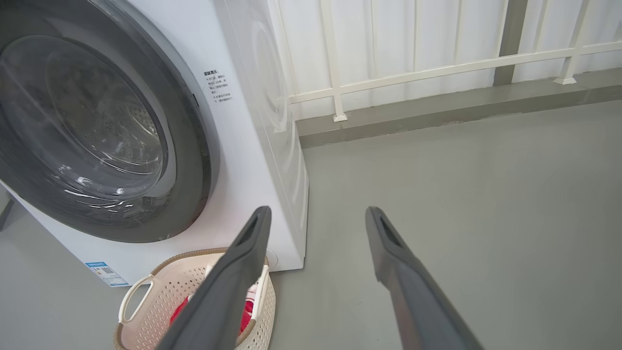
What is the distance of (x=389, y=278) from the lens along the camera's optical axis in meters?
0.082

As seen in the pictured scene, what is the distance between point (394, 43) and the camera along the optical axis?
115.2cm

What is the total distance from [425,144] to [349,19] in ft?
2.266

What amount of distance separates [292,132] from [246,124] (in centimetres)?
37.9

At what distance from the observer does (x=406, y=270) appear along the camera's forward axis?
0.076 metres

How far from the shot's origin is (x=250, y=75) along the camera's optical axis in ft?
1.346

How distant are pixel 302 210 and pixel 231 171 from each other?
1.077 ft

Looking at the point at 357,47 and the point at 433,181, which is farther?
the point at 357,47

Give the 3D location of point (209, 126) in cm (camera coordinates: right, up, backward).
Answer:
(-16.2, 11.3, -37.9)

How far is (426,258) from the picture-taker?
1.939 ft

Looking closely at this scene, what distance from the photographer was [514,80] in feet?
4.088

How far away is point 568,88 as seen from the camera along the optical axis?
1.059m

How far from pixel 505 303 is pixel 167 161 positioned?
0.702 m

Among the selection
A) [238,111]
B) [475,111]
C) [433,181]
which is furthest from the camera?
[475,111]

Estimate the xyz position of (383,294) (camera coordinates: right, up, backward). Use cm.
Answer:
(16.5, -22.3, -54.1)

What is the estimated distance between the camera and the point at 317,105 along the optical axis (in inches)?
52.98

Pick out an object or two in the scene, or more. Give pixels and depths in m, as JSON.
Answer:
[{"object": "white railing", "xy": [413, 76], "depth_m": 1.192}]

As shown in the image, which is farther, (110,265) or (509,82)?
(509,82)
